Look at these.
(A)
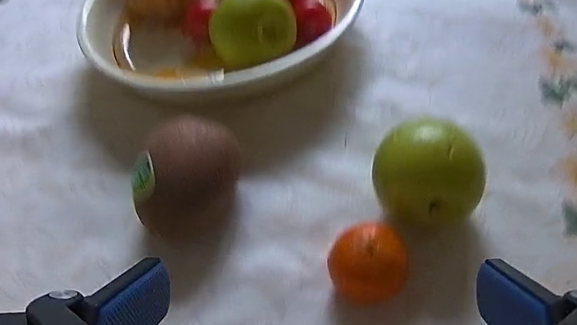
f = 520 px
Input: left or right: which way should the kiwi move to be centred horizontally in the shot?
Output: right
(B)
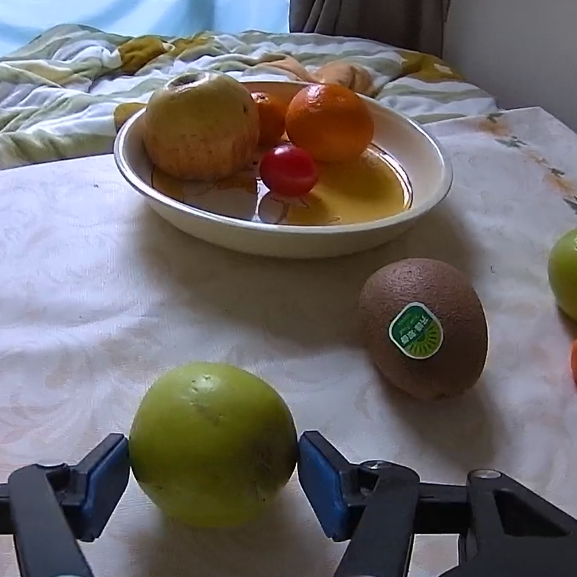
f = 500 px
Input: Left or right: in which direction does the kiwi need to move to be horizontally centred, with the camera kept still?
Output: left
